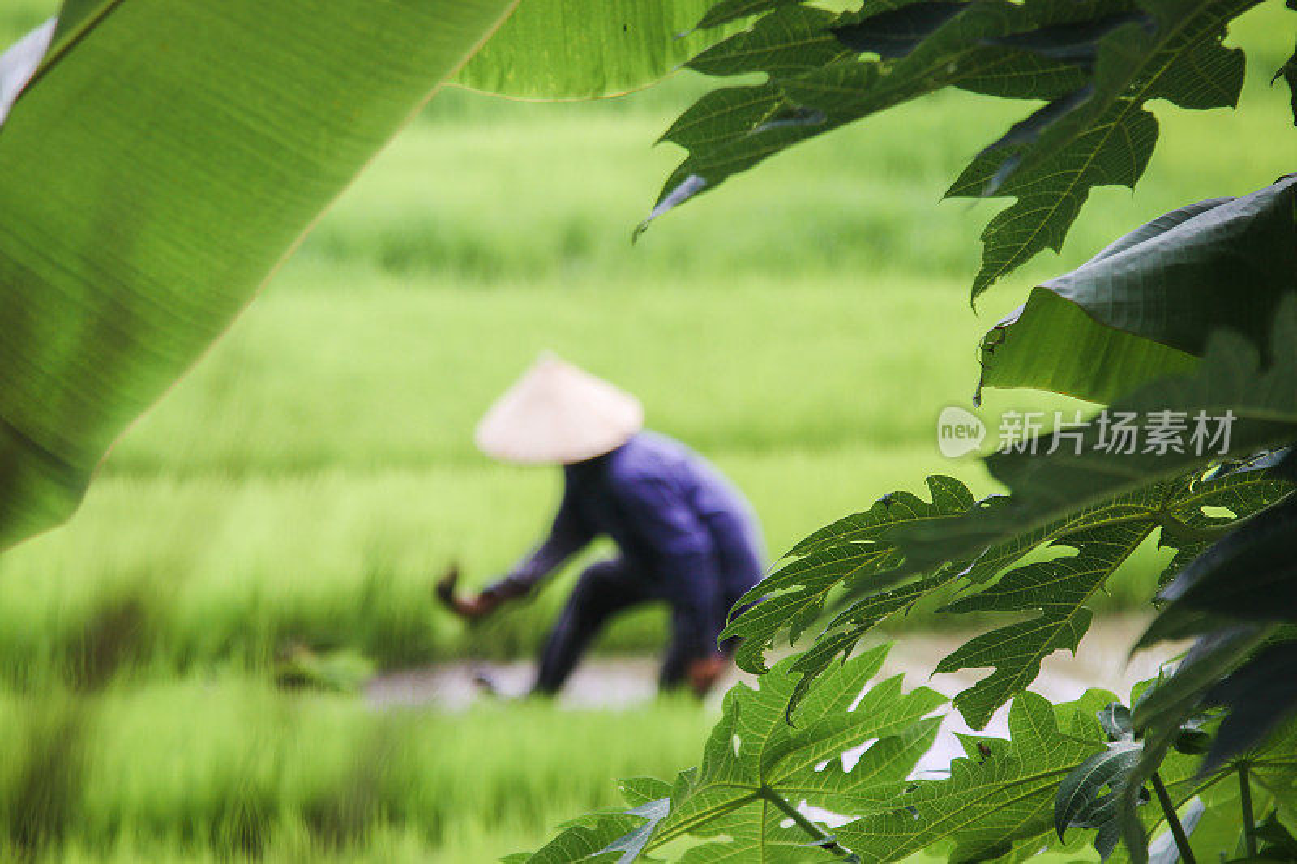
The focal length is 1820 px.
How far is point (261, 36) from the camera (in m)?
2.086
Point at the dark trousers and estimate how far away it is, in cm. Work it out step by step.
Pixel: (599, 610)
Endpoints: (550, 631), (728, 610)
Span in the image = √((728 − 550)² + (631 − 610)²) = 179 px
Actual span ≈ 42.3 cm
Depth = focal length × actual span / span in the image = 1820 × 42.3 / 179 = 430.1 cm
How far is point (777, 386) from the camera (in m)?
5.681
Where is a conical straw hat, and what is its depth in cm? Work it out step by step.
Pixel: (558, 417)
Endpoints: (477, 427), (642, 407)
Span in the image = √((642 − 477)² + (427 − 407)²) = 166 px
Actual span ≈ 38.3 cm
Depth = focal length × actual span / span in the image = 1820 × 38.3 / 166 = 419.9 cm
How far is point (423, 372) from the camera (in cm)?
573.1
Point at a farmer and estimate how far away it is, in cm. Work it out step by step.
Pixel: (629, 508)
Endpoints: (526, 375), (717, 676)
Span in the image = √((717 − 526)² + (676 − 375)²) = 356 px
Actual span ≈ 82.8 cm
Depth = focal length × actual span / span in the image = 1820 × 82.8 / 356 = 423.3 cm
